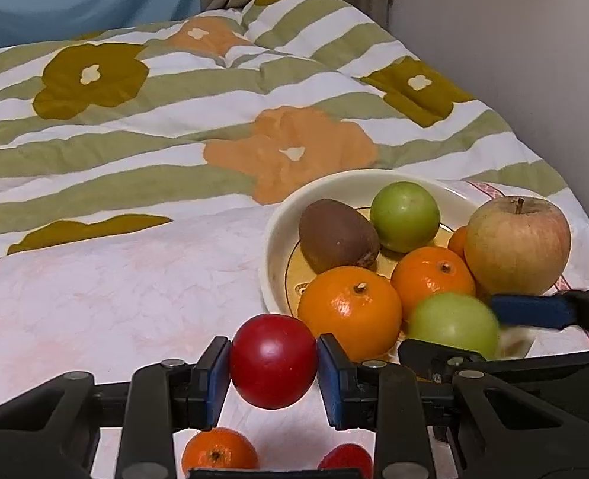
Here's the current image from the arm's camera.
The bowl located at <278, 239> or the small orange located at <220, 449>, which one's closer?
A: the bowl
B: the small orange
B

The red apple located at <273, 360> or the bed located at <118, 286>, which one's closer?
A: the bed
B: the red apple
B

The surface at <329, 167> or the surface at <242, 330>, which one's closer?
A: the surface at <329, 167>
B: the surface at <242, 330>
B

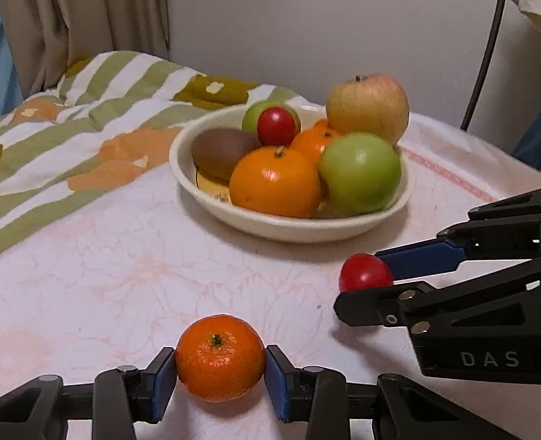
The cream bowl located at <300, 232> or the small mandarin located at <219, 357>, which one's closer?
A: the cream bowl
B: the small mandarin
B

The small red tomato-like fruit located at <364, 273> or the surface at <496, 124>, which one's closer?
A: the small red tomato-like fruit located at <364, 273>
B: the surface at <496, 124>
A

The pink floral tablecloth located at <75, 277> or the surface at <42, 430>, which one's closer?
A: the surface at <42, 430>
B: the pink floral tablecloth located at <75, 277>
A

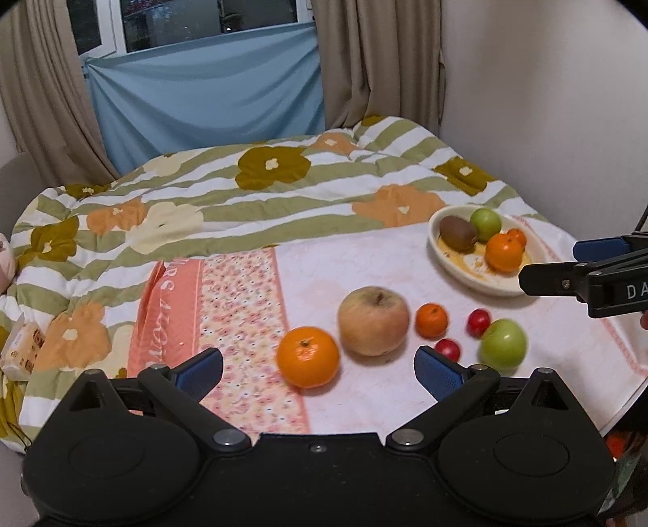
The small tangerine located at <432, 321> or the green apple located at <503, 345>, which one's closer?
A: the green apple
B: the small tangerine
A

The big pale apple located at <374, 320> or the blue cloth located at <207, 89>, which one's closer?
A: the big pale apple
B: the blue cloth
A

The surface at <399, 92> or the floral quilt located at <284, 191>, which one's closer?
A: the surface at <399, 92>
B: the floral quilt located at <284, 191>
B

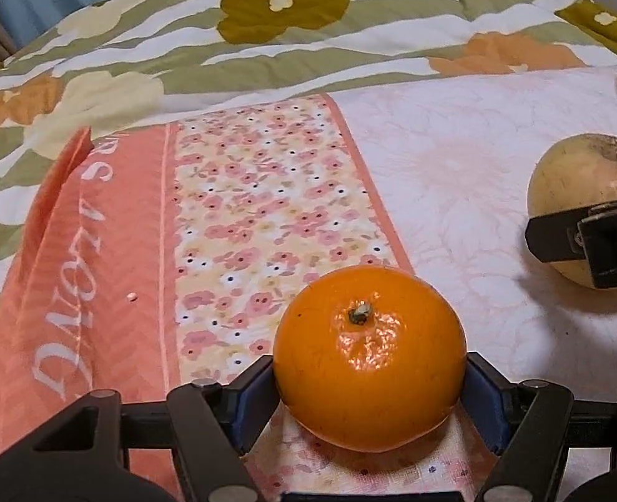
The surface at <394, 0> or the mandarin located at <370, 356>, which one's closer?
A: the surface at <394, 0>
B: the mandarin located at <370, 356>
B

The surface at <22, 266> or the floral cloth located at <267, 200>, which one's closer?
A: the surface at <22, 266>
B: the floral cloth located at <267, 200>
A

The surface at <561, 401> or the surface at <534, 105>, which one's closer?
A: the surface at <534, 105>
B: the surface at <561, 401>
B

